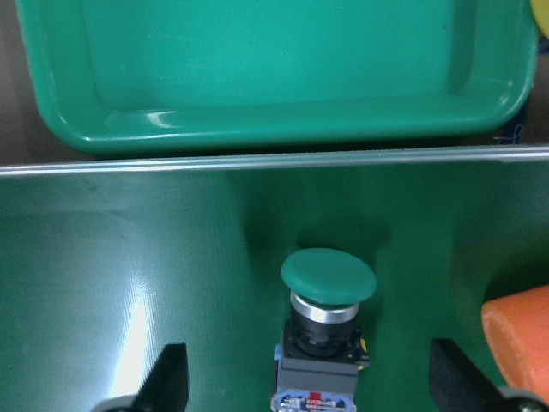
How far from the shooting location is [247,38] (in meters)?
0.216

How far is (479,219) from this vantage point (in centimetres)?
17.3

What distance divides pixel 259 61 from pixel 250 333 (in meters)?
0.143

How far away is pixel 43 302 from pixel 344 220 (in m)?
0.147

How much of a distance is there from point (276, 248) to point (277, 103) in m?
0.090

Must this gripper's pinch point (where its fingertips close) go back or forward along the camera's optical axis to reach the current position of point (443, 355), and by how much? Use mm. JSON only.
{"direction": "back", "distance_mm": 28}

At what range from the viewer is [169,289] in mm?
187

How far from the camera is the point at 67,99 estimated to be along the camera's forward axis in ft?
0.689

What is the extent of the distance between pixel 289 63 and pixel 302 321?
137 millimetres

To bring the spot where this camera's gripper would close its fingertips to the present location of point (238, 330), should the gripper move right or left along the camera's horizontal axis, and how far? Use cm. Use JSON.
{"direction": "left", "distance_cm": 3.0}

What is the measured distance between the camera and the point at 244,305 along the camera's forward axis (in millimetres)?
188

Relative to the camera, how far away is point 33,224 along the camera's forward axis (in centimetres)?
17.8

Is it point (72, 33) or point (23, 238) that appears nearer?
point (23, 238)

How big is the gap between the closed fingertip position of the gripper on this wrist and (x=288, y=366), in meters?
0.011

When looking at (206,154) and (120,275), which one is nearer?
(120,275)

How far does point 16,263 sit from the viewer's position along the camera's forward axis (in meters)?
0.184

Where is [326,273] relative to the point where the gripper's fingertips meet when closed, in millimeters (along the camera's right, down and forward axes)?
(9, -30, 4)

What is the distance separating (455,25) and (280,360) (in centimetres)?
19.1

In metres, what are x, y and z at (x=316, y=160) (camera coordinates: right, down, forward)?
(0.017, -0.019, 0.169)

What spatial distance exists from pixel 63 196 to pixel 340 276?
4.90 inches

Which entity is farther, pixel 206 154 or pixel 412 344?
pixel 206 154

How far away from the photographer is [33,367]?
0.655 feet

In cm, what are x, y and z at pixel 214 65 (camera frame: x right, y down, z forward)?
(-3.4, -7.7, 22.0)

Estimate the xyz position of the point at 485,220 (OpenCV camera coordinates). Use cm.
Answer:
(9.1, 0.6, 17.3)

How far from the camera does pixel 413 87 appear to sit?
221mm
